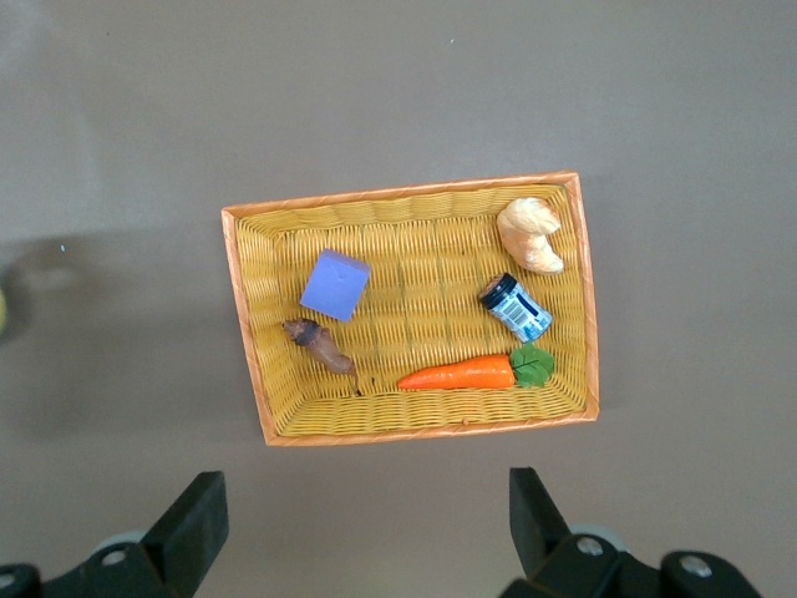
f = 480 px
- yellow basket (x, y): (249, 324)
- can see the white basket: no
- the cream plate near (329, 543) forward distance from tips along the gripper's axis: not in the image
